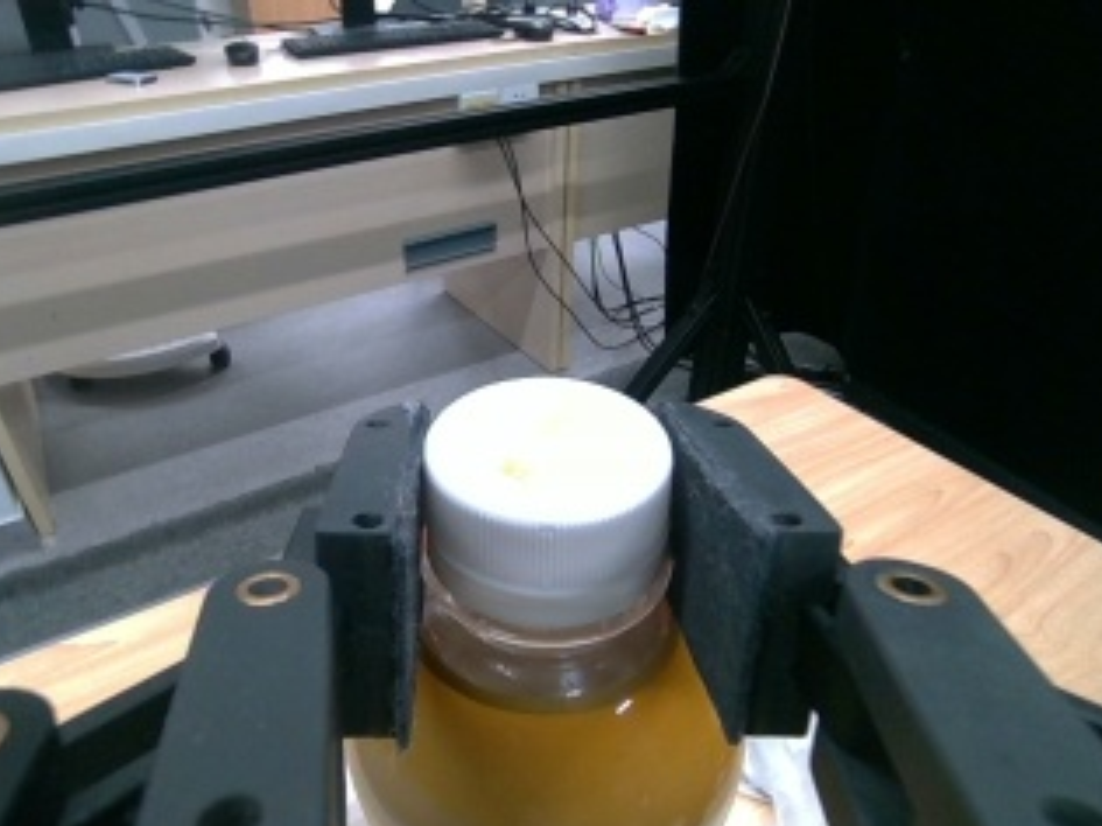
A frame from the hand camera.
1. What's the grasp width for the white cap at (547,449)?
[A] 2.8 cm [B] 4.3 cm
A
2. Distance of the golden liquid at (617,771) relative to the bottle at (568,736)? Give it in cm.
0.7 cm.
